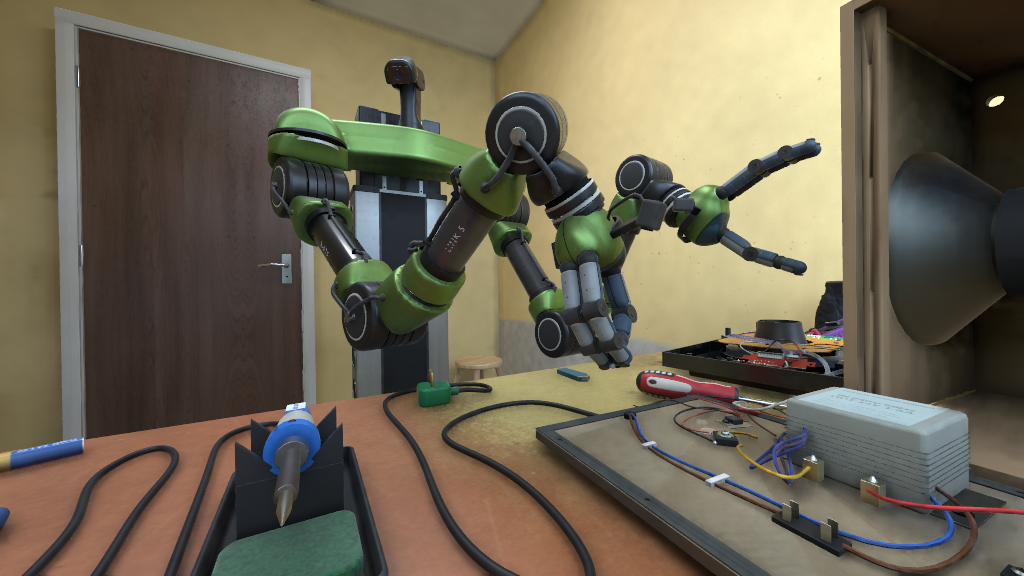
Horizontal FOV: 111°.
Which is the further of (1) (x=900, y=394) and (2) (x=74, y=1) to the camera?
(2) (x=74, y=1)

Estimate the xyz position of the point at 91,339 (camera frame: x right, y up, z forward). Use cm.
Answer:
(-175.9, -21.5, 150.6)

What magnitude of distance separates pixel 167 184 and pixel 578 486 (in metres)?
2.195

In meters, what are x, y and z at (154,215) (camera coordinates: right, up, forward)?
(-1.591, 0.323, 1.603)

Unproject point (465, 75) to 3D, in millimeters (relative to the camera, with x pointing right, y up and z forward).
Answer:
(-316, 1445, 2449)

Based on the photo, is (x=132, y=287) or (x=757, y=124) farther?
(x=132, y=287)

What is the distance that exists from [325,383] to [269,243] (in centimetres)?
80.9

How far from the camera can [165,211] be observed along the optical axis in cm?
162.1

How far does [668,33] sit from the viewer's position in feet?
4.383

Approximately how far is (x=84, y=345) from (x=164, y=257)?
0.452 meters

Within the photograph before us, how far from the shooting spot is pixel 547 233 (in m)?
2.029

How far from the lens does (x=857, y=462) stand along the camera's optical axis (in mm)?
211

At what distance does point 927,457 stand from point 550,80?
7.142 feet

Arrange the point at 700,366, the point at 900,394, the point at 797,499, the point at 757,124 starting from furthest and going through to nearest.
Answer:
the point at 757,124 → the point at 700,366 → the point at 900,394 → the point at 797,499

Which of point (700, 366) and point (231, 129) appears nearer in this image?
point (700, 366)

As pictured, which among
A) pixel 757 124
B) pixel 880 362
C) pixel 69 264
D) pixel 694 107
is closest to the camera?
pixel 880 362

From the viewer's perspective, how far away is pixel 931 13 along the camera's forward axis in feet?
0.954

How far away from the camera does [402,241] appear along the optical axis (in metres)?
0.972

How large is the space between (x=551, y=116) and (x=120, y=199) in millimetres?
2128

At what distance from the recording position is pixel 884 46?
28.2cm

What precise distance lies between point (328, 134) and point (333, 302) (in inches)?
60.88

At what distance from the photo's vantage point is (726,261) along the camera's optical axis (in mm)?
1163

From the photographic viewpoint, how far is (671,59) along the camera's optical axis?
1.327 meters
